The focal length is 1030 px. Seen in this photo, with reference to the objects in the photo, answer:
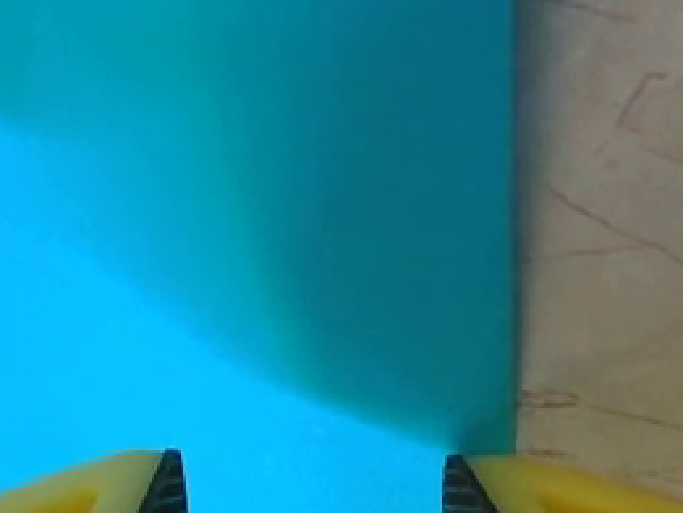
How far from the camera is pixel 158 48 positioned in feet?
0.277

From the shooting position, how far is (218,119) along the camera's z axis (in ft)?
0.278

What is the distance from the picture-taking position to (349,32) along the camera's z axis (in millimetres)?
72

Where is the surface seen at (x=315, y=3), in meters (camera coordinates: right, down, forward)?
(-0.002, -0.018, 0.072)

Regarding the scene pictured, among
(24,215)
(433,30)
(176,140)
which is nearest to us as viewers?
(433,30)

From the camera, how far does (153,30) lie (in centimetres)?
8.4

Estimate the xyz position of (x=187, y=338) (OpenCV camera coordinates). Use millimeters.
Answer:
(-16, 8, 106)

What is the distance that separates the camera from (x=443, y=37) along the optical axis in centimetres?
6.9

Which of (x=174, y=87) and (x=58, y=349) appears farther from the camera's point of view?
(x=58, y=349)

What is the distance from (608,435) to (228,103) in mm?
39

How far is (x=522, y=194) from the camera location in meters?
0.075

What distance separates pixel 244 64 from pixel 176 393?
1.81 inches

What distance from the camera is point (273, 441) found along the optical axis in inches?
4.19

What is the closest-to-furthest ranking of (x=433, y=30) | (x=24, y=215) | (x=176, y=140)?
(x=433, y=30) → (x=176, y=140) → (x=24, y=215)

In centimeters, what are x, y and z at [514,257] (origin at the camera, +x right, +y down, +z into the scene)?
(1.3, 0.0, 7.8)

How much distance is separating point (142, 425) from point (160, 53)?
0.052 metres

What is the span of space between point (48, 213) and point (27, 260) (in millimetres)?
11

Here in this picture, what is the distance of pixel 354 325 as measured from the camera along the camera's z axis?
9.0 cm

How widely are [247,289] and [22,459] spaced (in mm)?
71

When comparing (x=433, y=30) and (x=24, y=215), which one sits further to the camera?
(x=24, y=215)

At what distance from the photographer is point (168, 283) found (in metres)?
0.103
